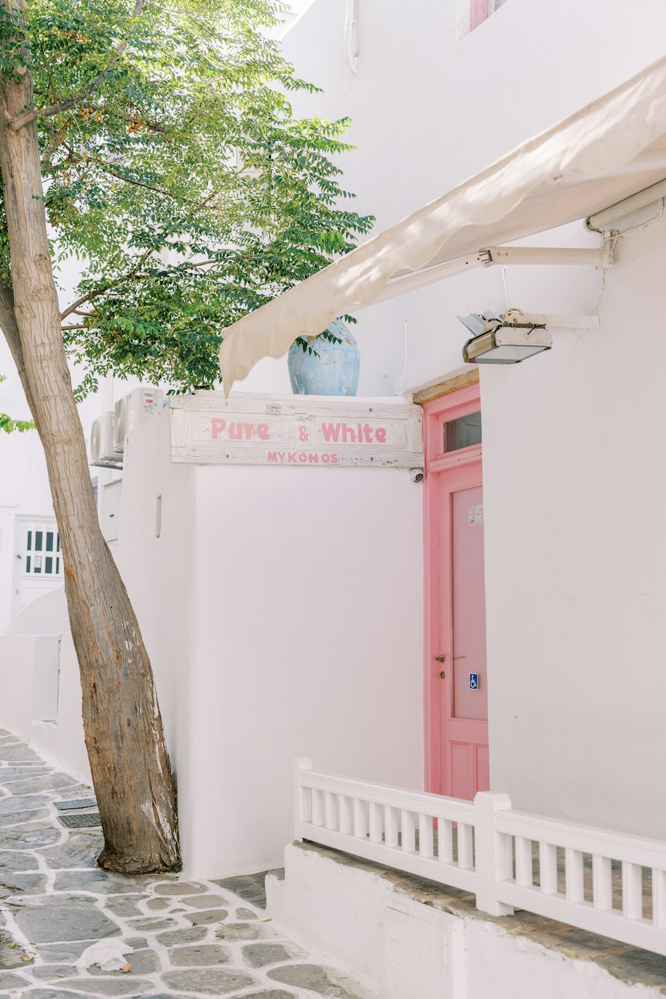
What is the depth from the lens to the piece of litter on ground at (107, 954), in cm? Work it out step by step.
Edge pixels: (75, 965), (128, 968)
Real size parallel to the image plane ~ 29.9 cm
Size in the image = sqrt((128 - 75)**2 + (968 - 965)**2) = 53 px
Focal length ~ 940 px
Depth = focal length * real size / size in the image = 940 * 29.9 / 53 = 530.3 cm
